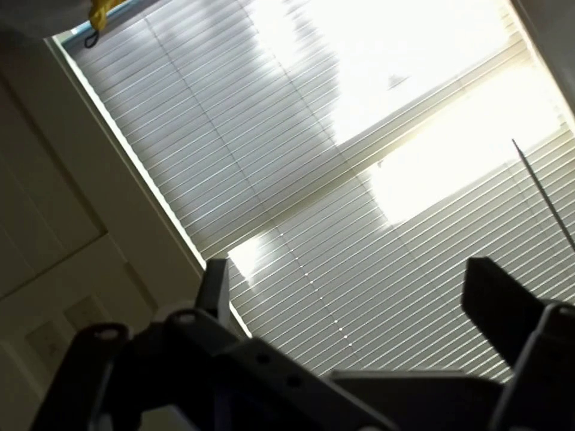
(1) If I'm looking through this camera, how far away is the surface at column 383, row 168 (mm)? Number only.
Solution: 988
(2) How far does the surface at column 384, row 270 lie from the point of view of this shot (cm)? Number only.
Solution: 100.2
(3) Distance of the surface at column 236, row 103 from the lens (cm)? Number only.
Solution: 94.5
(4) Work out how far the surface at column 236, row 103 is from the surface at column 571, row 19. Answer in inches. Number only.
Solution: 28.1
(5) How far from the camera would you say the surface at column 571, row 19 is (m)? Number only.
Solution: 0.940
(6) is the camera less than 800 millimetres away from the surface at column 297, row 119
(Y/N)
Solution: N.
